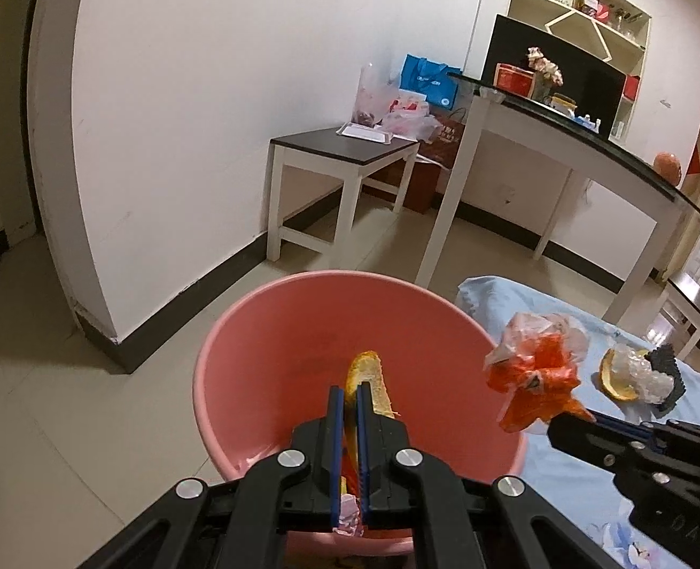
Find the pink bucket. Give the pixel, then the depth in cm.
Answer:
[262,331], 25.9 cm

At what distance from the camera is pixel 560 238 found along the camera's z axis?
174.5 centimetres

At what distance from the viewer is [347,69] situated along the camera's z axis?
1.20 meters

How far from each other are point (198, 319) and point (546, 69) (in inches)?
65.92

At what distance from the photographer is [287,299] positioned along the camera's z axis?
271mm

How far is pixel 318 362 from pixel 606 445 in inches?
10.77

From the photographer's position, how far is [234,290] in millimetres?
1035

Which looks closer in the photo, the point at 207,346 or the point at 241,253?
the point at 207,346

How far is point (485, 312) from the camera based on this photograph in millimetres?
352

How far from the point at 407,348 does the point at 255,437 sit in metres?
0.17

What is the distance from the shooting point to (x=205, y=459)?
1.898ft

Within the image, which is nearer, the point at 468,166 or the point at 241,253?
the point at 468,166

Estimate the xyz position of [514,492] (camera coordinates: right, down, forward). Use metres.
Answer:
(0.039, 0.048, 0.059)

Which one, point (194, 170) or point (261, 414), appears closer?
point (261, 414)

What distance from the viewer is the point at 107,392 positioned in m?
0.62

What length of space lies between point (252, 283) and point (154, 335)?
1.321 ft

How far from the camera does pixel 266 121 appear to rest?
0.89 metres

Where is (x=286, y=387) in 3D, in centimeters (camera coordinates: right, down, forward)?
(-6.5, 10.4, 31.8)
